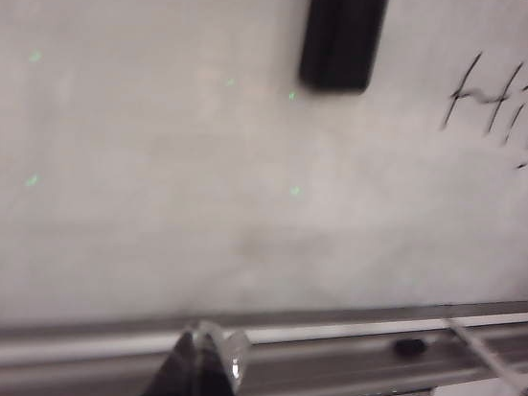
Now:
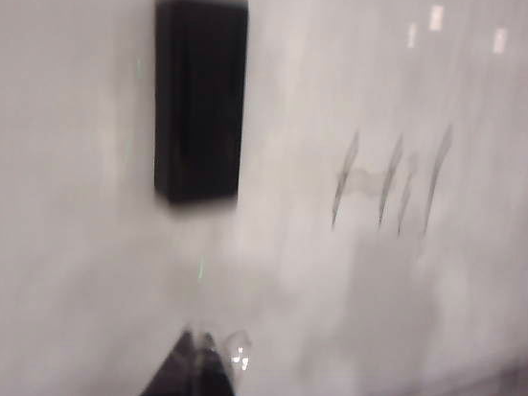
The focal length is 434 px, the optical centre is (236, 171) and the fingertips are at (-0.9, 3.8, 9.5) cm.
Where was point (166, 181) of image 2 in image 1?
[312, 65]
